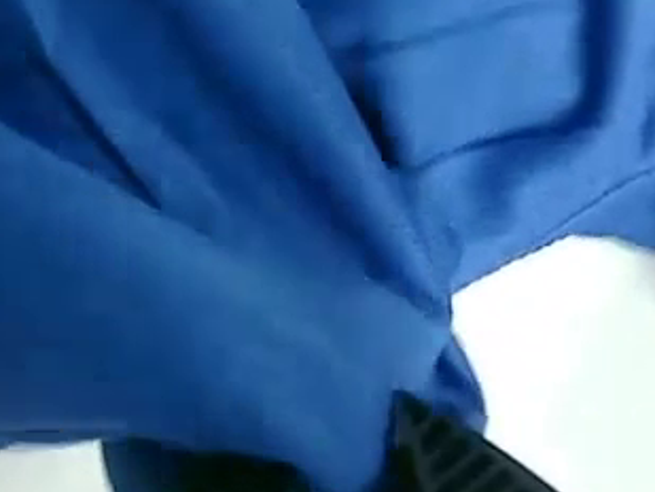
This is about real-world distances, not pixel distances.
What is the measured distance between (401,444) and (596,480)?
0.122 m

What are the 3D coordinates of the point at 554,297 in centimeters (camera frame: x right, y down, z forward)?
(5.3, 1.2, 21.9)

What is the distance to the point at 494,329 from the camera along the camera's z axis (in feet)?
0.728

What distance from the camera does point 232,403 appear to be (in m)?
0.123

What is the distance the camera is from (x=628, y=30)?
175 mm

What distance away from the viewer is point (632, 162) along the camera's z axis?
18.0cm

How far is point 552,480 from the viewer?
0.230 m

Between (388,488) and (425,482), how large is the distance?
16 millimetres

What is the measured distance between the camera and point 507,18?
6.89 inches

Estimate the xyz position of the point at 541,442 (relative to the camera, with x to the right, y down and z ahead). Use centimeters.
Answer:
(5.2, 4.8, 22.8)

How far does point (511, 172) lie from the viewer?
0.580 ft

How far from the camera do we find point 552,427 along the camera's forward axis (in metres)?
0.227

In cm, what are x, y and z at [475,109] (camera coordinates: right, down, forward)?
(2.8, -2.5, 17.7)

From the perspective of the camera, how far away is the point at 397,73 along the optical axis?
0.561 feet
